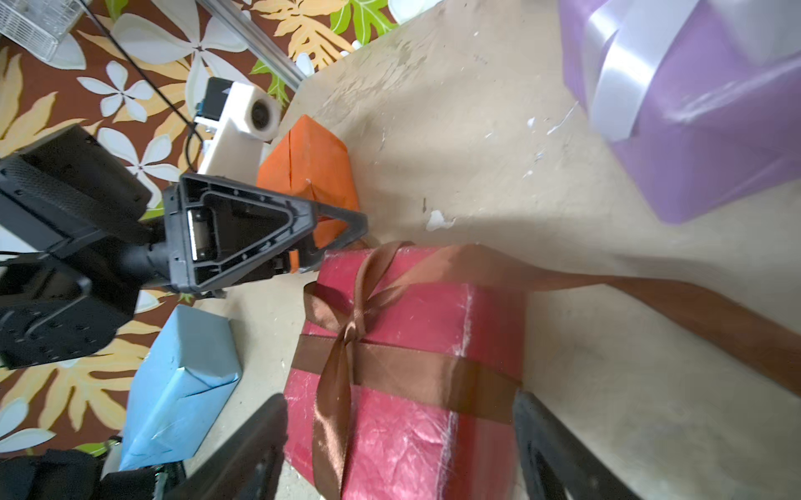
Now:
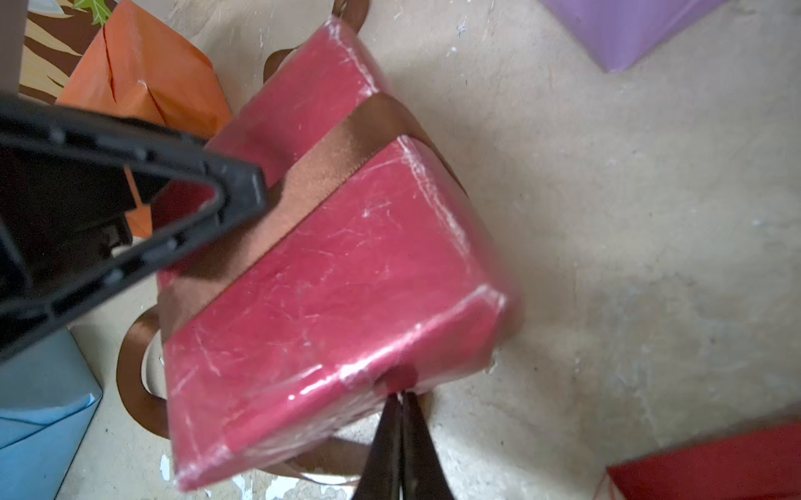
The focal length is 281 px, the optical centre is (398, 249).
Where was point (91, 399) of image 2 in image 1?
[236, 377]
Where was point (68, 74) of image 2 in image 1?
hidden
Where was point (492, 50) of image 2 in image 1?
[563, 180]
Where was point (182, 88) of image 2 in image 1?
[328, 178]
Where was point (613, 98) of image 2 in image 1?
[666, 245]
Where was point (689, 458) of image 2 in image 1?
out of view
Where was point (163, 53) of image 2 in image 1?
[320, 153]
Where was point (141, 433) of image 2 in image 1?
hidden
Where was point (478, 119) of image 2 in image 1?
[542, 237]
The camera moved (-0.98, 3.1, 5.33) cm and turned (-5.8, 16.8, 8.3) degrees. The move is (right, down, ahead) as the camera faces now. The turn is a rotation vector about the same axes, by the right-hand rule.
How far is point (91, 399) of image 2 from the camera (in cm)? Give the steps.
Match in image 1: (236, 377)
Lens distortion: small, but non-square pixels can throw off triangulation
Estimated depth ≈ 25.8 cm
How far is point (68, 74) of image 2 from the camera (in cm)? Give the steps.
Match in image 1: hidden, so can't triangulate
Estimated depth ≈ 49.6 cm
